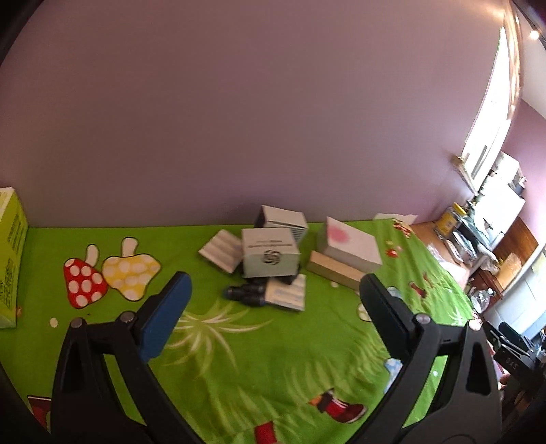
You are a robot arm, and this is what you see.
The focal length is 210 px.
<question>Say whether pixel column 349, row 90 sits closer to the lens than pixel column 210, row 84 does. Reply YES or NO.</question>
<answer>NO</answer>
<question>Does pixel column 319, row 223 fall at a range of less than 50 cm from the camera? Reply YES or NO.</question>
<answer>YES</answer>
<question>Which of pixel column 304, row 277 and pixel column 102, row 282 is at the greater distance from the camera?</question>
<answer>pixel column 304, row 277</answer>
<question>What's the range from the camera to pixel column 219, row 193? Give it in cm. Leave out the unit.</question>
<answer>22.5</answer>
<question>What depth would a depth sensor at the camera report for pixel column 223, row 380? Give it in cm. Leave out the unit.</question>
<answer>12.1</answer>
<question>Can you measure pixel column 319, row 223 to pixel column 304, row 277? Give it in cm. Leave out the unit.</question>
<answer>13.1</answer>
